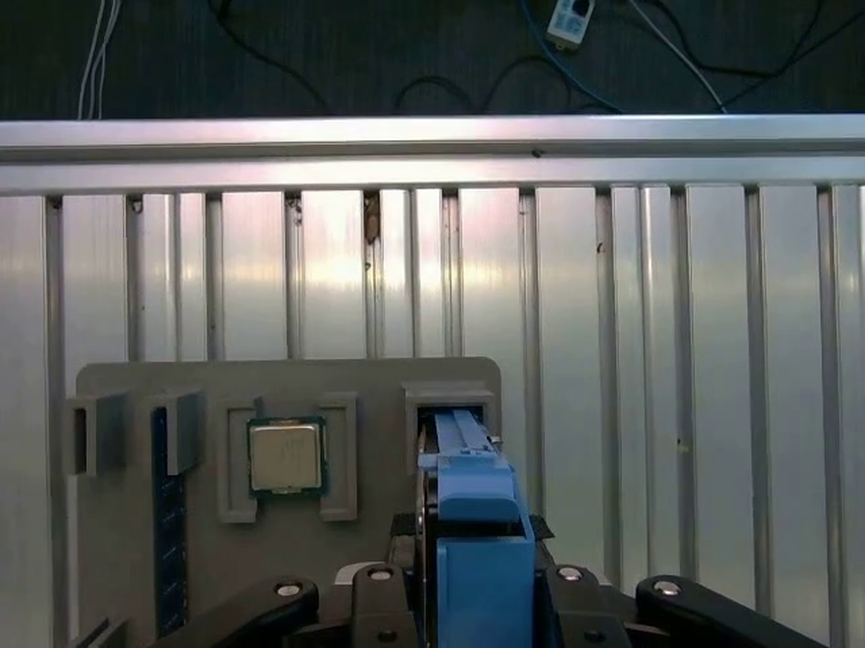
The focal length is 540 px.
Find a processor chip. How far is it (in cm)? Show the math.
Pixel: (287, 466)
Edges: (285, 419), (287, 493)
Apparent span = sqrt((287 - 285)^2 + (493 - 419)^2) = 74 px
Real span: about 3.4 cm
Distance from the camera = focal length * real span / apparent span = 540 * 3.4 / 74 = 24.8 cm
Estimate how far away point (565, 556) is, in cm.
27.2
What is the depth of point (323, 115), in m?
1.102
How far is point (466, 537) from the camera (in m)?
0.122
